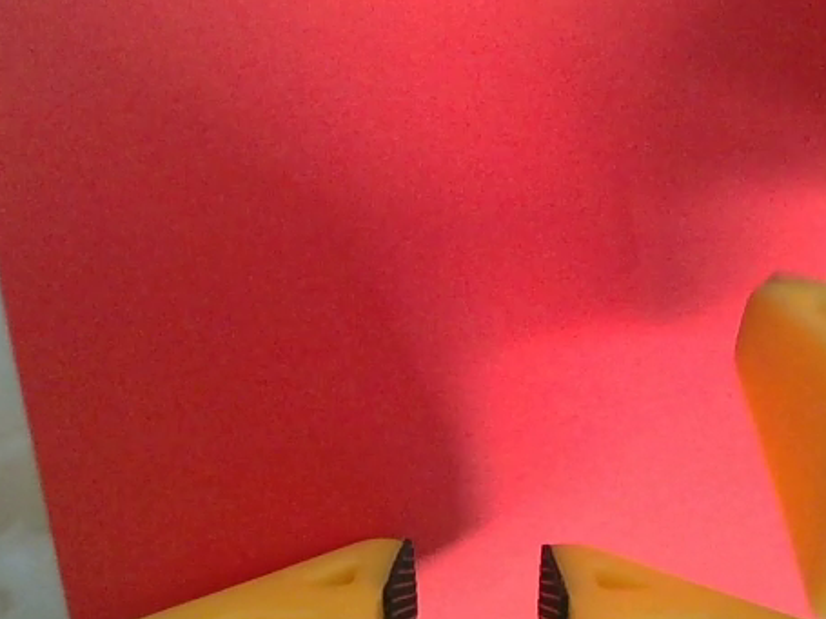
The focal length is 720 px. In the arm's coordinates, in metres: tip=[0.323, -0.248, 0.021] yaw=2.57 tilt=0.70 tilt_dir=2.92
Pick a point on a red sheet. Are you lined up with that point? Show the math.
Red sheet: at (394, 186)
Spot straight below the gripper: (442, 548)
Offset right in the image ≈ -0.007 m
Offset up in the image ≈ 0.050 m
Image right, in the arm's axes = (cos(yaw), sin(yaw)) = (cos(2.57), sin(2.57)) = (-0.841, 0.541)
Image up, in the arm's axes = (-sin(yaw), cos(yaw)) = (-0.541, -0.841)
Move = offset right * image right + offset up * image up = -0.007 * (-0.841, 0.541) + 0.050 * (-0.541, -0.841) = (-0.021, -0.046) m
New position = tip + move = (0.323, -0.248) + (-0.021, -0.046) = (0.302, -0.294) m
Distance to move = sqrt((-0.021)^2 + (-0.046)^2) = 0.051 m
Lined up (within 0.02 m)? 0.051 >= 0.02, so no
